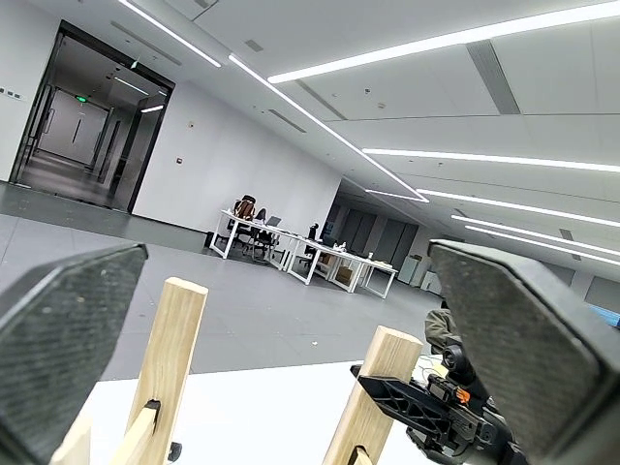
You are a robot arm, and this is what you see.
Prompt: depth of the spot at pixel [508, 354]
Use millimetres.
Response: 64

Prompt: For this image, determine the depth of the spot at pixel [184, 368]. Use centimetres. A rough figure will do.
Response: 25

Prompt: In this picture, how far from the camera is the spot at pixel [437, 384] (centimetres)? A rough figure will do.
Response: 28

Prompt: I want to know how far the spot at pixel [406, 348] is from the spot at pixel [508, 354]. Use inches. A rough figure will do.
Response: 8

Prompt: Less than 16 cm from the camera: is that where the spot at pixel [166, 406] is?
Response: Nope

